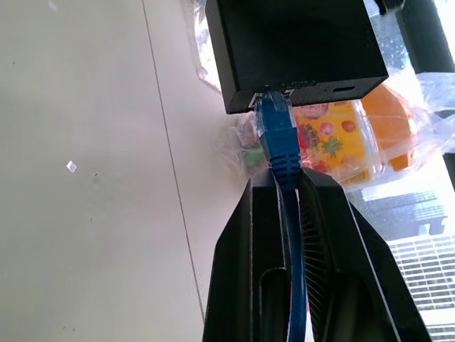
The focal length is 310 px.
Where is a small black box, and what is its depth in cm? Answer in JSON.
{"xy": [293, 33], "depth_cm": 9.7}
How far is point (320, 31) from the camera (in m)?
0.10
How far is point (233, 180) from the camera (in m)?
0.42
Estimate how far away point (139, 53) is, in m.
0.31
